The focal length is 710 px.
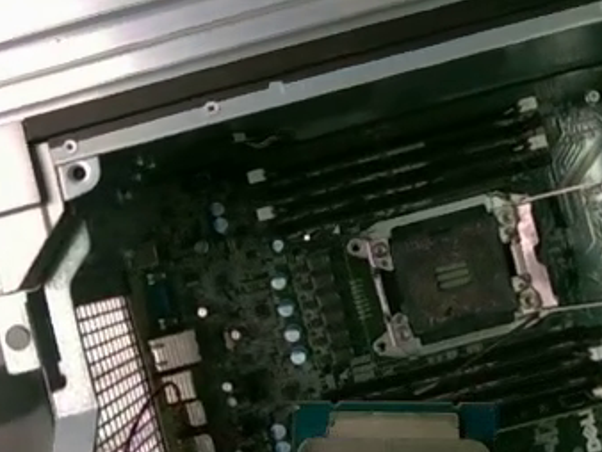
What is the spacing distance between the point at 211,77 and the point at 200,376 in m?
0.19

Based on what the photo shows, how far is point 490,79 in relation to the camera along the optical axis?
348 mm

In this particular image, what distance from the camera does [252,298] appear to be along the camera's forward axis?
39.0cm

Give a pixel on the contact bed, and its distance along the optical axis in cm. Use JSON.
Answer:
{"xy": [440, 267], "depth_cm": 37.9}

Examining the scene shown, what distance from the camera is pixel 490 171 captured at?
14.87 inches

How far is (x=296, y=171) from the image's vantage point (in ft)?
1.27

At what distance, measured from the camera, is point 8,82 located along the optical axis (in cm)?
42.3

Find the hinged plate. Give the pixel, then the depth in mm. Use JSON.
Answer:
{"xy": [577, 237], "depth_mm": 375}

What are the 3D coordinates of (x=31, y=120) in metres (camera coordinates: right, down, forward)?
(-0.090, -0.036, 0.244)

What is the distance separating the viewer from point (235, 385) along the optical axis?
386mm

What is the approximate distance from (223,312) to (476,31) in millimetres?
219

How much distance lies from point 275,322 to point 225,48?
0.16 metres

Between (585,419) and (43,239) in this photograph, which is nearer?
(43,239)

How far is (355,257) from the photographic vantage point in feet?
1.26

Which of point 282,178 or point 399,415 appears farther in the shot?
point 282,178

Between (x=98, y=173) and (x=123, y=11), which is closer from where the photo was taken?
(x=98, y=173)

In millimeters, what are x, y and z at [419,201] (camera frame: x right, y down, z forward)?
(65, -13, 381)

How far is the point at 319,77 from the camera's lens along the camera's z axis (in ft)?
0.78

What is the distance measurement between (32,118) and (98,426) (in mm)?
108
